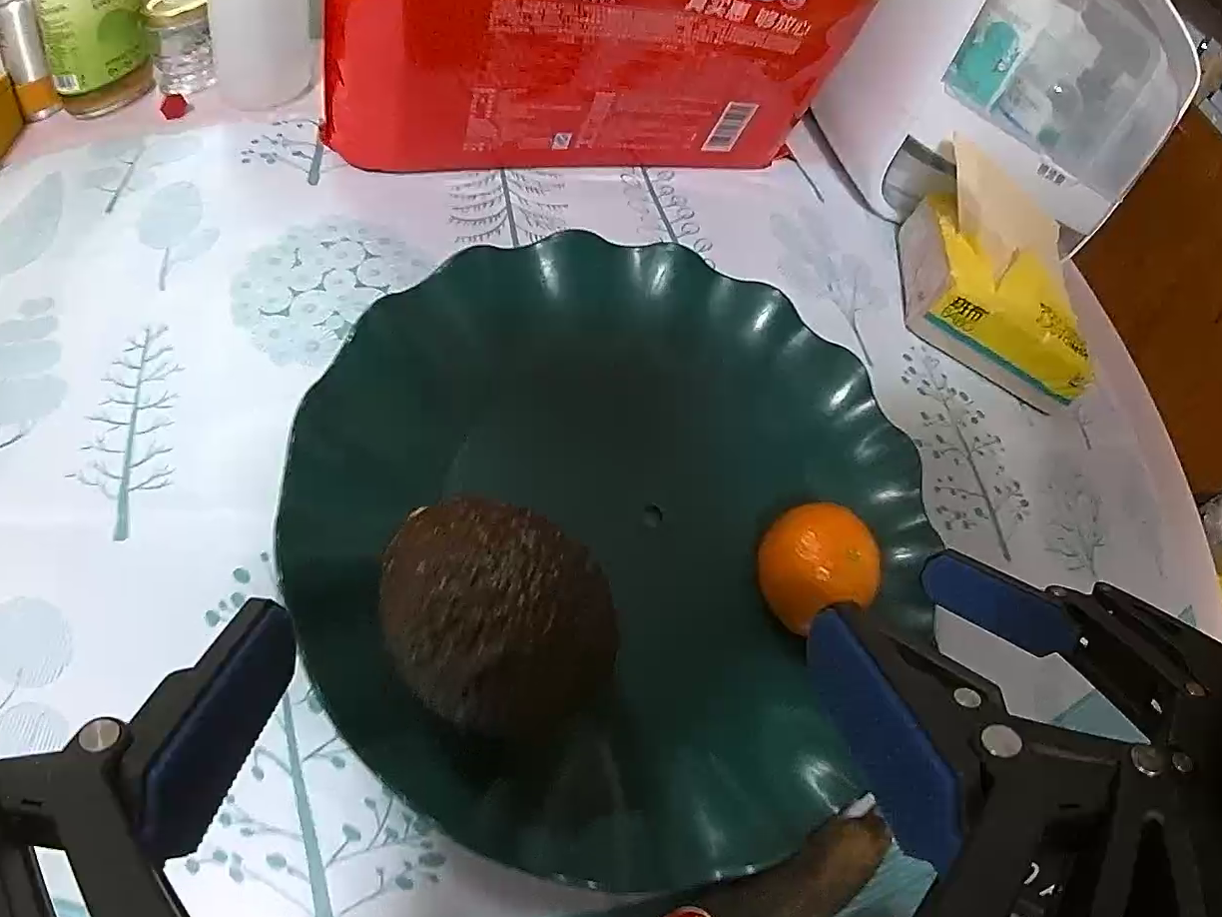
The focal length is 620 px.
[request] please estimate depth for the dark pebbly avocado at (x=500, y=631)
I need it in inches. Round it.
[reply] About 5 inches.
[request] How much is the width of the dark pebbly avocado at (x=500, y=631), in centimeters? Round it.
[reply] Best guess: 6 centimeters.
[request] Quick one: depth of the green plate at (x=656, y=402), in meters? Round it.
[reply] Looks like 0.24 meters.
